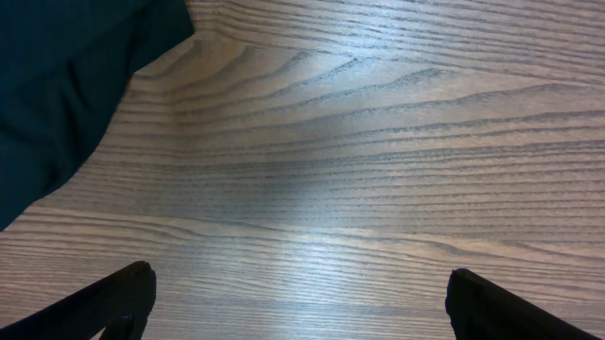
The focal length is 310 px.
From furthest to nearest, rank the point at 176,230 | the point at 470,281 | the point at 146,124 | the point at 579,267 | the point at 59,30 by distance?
the point at 579,267
the point at 176,230
the point at 146,124
the point at 59,30
the point at 470,281

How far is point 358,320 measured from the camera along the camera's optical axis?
26.3 centimetres

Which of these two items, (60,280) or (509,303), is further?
(60,280)

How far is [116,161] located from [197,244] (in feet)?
0.262

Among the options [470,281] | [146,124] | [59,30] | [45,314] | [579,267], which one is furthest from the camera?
[579,267]

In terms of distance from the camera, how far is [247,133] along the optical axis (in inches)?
7.92

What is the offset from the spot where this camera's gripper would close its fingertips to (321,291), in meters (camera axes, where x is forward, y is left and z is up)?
(0.155, -0.016, -0.065)

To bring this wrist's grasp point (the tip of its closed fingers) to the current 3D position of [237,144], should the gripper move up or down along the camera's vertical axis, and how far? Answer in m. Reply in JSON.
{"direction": "up", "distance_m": 0.051}

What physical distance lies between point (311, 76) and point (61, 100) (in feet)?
0.466

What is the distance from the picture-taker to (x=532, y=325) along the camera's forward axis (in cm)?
6.2

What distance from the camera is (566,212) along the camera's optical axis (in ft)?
0.764

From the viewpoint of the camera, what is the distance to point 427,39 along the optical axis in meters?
0.185

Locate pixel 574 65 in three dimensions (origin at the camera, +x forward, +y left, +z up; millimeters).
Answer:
(194, -173, 67)

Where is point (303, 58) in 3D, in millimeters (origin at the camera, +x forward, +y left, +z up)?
(186, 0, 68)

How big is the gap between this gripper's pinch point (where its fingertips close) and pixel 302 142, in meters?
0.122

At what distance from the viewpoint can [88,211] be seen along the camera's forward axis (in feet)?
0.709

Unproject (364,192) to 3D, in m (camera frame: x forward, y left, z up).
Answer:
(0.220, -0.043, -0.015)

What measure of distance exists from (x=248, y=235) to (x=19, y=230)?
0.538 feet

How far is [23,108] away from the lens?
168mm

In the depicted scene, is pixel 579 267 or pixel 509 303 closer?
pixel 509 303

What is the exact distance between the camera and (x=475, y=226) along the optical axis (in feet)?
0.767

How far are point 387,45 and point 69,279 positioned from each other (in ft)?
0.940

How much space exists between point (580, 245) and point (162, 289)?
33.7cm

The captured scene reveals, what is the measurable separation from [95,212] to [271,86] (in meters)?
0.154

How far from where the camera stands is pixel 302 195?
0.717ft

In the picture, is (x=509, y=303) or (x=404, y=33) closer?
(x=509, y=303)

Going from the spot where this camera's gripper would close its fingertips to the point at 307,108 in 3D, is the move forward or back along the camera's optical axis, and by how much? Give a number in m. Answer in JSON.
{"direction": "forward", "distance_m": 0.102}
